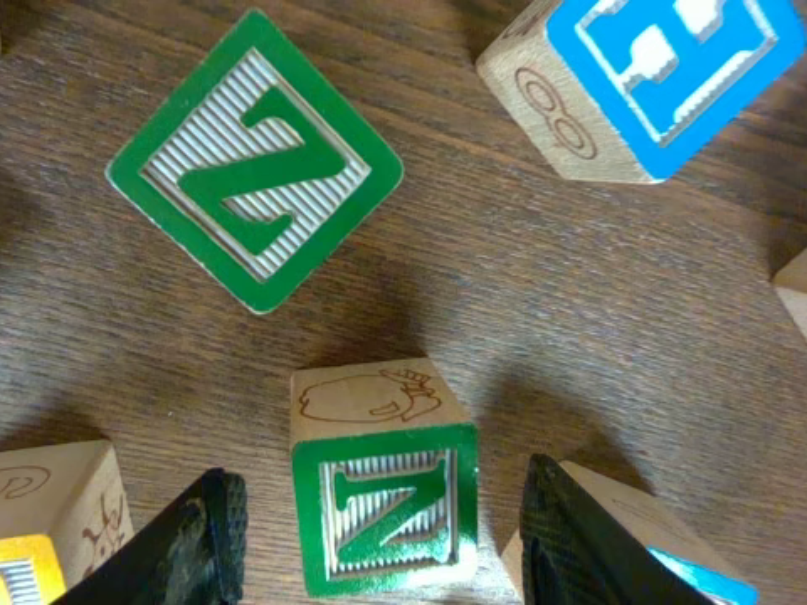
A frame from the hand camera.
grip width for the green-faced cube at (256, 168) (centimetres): 2.9
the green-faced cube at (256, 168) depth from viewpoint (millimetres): 74
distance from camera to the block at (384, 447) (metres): 0.085
